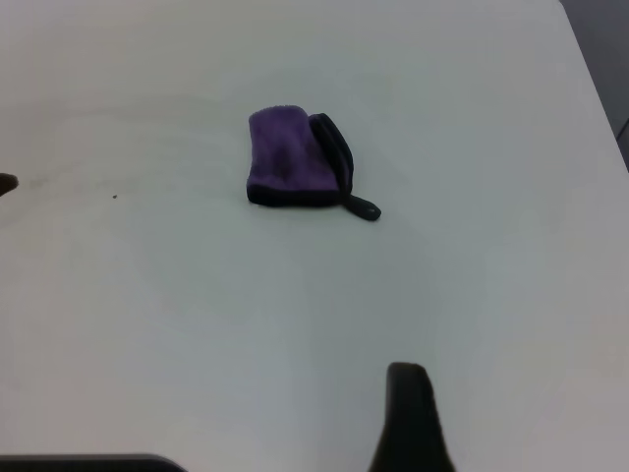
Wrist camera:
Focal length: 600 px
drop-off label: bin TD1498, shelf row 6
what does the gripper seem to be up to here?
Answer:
probably picking up or moving a cloth
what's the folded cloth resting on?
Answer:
a pale, flat tabletop
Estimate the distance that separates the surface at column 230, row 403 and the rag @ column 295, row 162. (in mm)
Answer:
235 millimetres
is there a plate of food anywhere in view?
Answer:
no, there's no plate of food in view.
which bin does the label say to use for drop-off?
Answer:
bin TD1498
